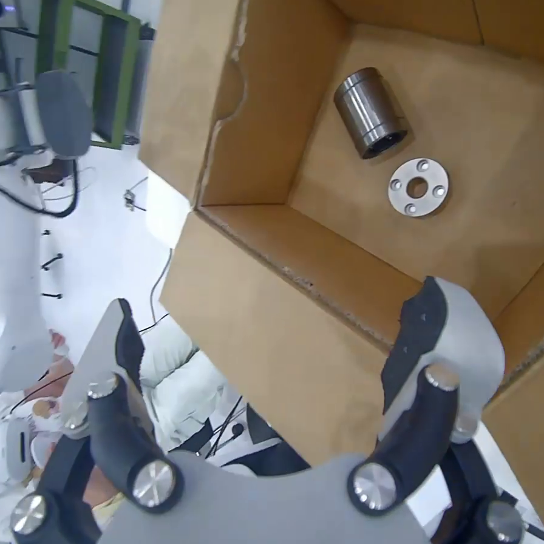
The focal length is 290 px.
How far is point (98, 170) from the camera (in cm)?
213.8
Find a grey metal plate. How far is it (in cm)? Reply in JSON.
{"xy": [274, 522], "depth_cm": 5.1}
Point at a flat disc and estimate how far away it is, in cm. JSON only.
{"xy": [419, 187], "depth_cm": 29.6}
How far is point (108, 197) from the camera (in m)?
2.106
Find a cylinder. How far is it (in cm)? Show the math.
Position in the image: (372, 121)
Opposite edges: (350, 74), (387, 150)
Size in the image = √((387 - 350)² + (150 - 74)²) = 85 px
True size ≈ 8.3 cm
Depth = focal length × true size / size in the image = 290 × 8.3 / 85 = 28.3 cm
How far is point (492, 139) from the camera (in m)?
0.248
